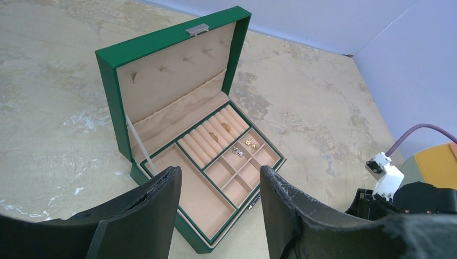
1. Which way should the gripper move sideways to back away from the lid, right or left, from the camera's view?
right
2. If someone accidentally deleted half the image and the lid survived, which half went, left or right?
right
